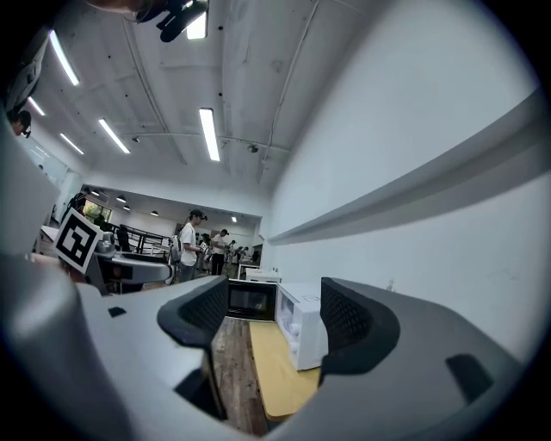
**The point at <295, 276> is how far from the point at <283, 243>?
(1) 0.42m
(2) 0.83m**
2

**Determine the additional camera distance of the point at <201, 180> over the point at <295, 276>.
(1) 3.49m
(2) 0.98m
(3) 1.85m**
3

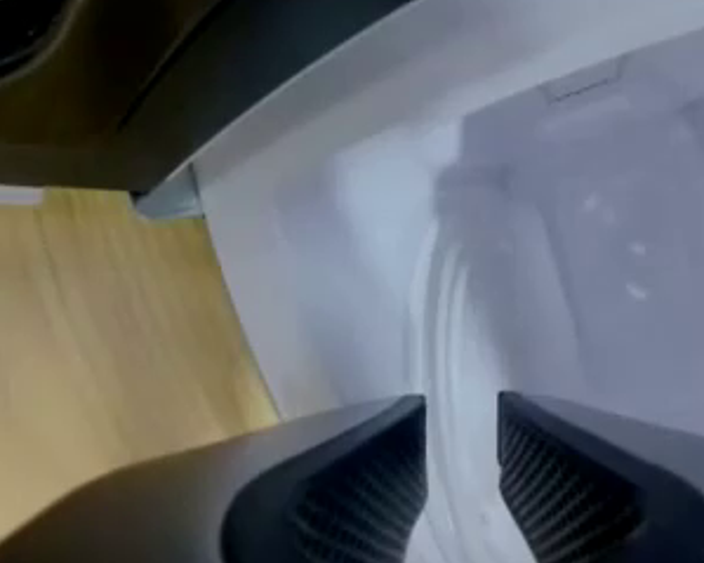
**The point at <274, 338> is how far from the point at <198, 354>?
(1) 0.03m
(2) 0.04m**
1

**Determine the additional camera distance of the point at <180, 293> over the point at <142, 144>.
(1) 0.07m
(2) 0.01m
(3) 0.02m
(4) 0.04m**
4

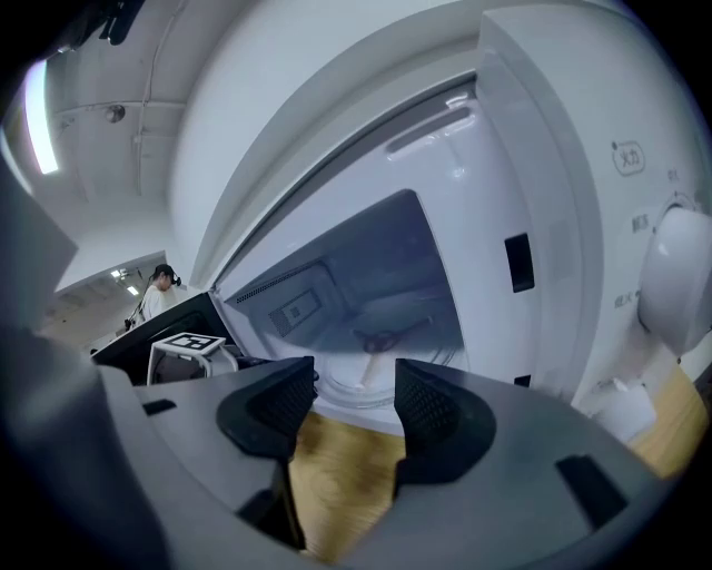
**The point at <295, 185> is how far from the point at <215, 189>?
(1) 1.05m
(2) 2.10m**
1

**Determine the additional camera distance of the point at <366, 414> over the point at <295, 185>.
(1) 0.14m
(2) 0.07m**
2

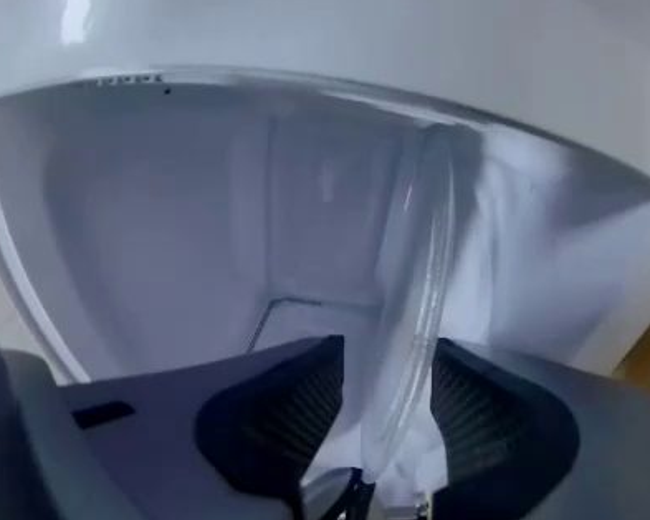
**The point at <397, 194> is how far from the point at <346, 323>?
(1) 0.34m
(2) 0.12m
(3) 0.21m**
3

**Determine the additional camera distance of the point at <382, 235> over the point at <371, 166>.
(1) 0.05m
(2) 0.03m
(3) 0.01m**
1

